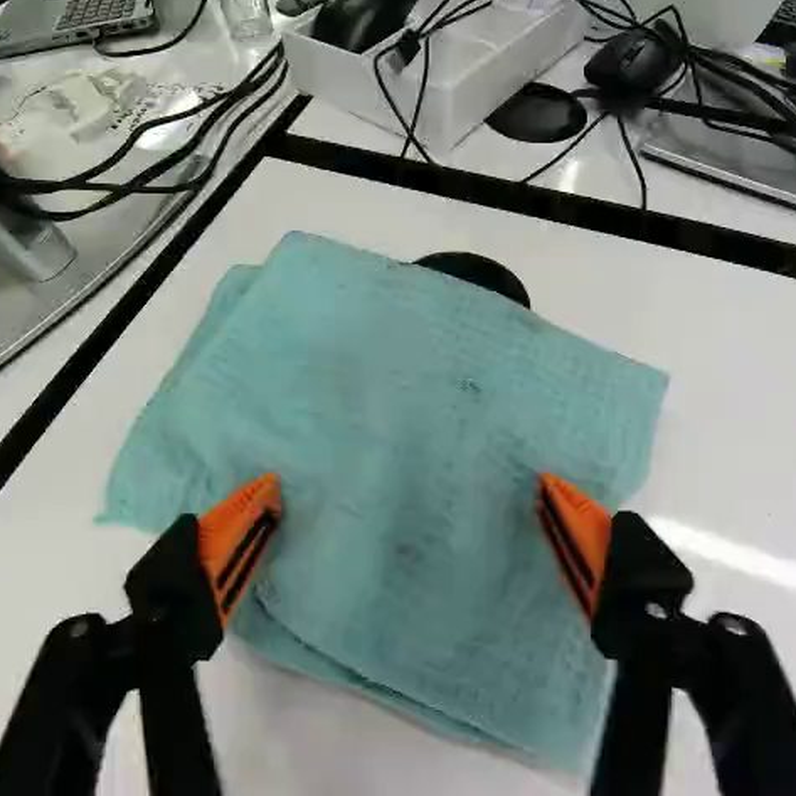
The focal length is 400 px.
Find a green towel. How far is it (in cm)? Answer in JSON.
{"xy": [404, 408], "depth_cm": 19.8}
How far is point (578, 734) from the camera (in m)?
0.15
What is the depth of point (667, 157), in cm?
30.0
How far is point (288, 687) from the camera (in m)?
0.16
